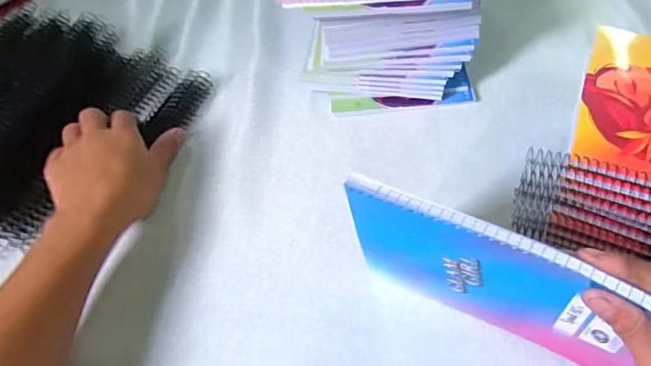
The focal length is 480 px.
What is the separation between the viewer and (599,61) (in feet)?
1.14

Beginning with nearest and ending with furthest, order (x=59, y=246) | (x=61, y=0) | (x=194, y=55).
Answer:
(x=59, y=246) < (x=194, y=55) < (x=61, y=0)

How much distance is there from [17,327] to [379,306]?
0.23 m

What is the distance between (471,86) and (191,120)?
28.6 centimetres

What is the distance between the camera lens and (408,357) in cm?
36.0

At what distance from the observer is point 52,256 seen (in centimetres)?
37.1

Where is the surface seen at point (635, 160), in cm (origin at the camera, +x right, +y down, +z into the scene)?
(21.1, -1.5, 29.8)

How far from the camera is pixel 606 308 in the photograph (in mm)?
233

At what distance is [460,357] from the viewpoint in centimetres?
35.3

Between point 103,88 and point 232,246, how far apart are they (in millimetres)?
226

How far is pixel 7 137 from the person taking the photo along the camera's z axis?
1.467ft

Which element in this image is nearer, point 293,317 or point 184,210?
point 293,317

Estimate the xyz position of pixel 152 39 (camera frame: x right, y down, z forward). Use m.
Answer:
(-0.188, -0.163, 0.568)

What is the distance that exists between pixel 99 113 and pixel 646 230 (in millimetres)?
465

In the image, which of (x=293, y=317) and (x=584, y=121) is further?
(x=293, y=317)

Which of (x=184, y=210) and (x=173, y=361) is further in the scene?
(x=184, y=210)

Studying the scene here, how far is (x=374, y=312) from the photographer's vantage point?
0.38m

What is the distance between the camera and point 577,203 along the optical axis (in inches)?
13.31

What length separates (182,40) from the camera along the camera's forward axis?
0.58 meters

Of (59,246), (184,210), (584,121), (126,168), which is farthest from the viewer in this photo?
(184,210)

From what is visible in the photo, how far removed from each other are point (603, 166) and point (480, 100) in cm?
18.9

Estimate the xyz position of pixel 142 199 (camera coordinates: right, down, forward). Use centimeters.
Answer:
(-14.5, 1.2, 42.9)

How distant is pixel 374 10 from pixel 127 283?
30.2 cm
